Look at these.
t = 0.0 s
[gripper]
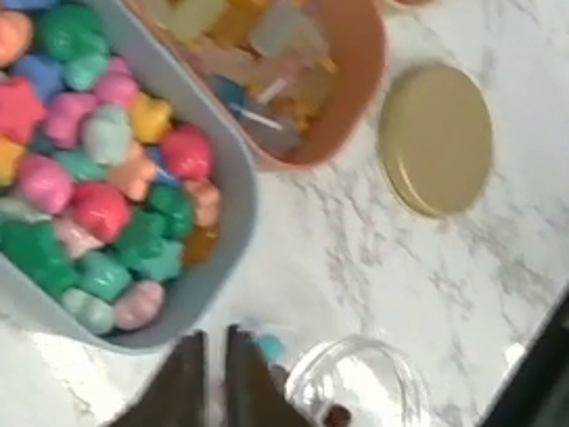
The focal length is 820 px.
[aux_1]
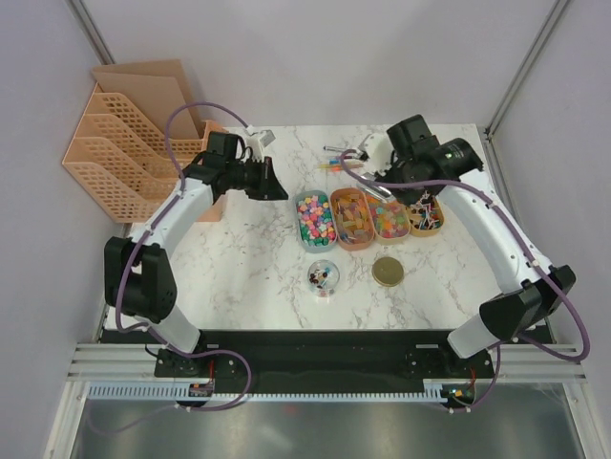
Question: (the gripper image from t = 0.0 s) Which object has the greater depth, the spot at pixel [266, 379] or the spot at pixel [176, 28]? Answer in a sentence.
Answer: Ranking the spot at pixel [266, 379] and the spot at pixel [176, 28] by depth, the farther comes out as the spot at pixel [176, 28].

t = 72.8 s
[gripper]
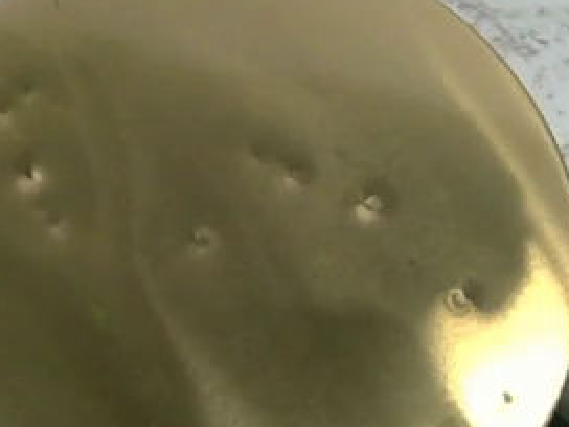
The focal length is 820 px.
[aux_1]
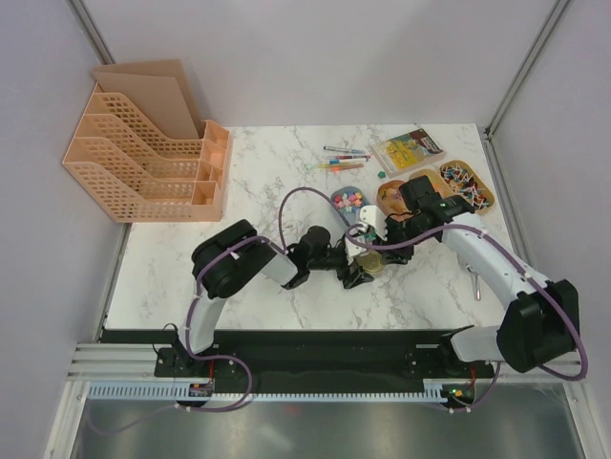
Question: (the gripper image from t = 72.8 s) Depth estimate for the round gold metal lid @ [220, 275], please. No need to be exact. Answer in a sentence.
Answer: The round gold metal lid @ [220, 275] has a depth from the camera of 9 cm.

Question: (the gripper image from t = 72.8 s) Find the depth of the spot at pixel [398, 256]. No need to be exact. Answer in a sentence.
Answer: The spot at pixel [398, 256] has a depth from the camera of 9 cm.

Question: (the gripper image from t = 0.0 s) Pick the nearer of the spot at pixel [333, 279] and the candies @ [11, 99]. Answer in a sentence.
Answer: Of the spot at pixel [333, 279] and the candies @ [11, 99], the one in front from the camera's view is the candies @ [11, 99].

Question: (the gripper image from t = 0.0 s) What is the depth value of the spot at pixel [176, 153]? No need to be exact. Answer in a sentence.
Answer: The z-distance from the camera to the spot at pixel [176, 153] is 33 cm.

